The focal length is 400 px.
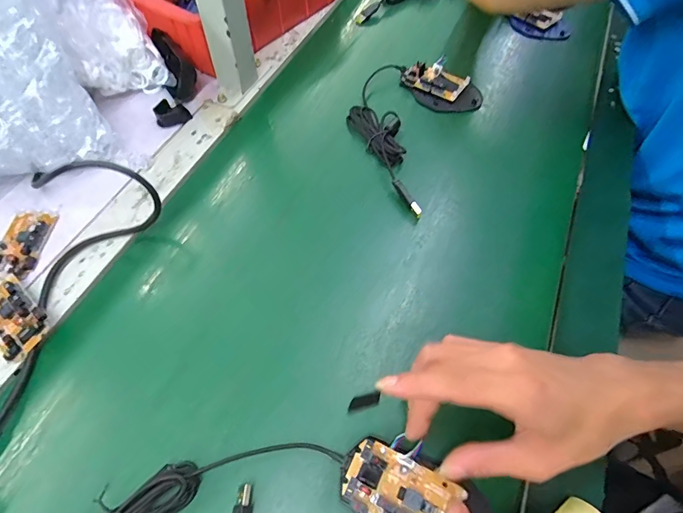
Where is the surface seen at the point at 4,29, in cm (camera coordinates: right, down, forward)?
(-29.3, -19.7, 34.3)

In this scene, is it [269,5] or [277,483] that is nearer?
[277,483]

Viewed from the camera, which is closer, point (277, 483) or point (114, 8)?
point (277, 483)

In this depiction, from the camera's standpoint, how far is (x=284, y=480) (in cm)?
28.5

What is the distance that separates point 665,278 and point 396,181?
0.367m

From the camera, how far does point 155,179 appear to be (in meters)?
0.434

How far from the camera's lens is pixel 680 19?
0.376 metres

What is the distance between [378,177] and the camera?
0.446m

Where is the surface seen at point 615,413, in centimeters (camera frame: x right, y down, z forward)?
(17.0, 9.7, 24.7)

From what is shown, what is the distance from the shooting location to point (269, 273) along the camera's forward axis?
460 millimetres

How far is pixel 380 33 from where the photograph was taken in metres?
0.627

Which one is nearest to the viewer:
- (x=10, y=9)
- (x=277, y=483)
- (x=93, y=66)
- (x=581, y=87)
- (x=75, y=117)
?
(x=277, y=483)

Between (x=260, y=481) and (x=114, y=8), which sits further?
(x=114, y=8)

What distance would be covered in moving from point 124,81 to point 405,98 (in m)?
0.354

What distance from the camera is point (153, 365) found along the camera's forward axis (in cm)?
39.6

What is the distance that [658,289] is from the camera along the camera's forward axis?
50.3 centimetres

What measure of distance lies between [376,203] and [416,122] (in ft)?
0.406

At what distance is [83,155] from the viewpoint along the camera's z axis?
42.2 cm

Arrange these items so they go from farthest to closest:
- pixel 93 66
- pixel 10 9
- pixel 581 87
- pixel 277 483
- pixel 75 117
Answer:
pixel 581 87
pixel 93 66
pixel 75 117
pixel 10 9
pixel 277 483

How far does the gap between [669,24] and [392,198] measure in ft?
0.998

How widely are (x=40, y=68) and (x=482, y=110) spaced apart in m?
0.474

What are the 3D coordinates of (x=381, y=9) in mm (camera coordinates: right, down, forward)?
(63, -396, 644)

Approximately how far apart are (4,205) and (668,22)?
2.248ft
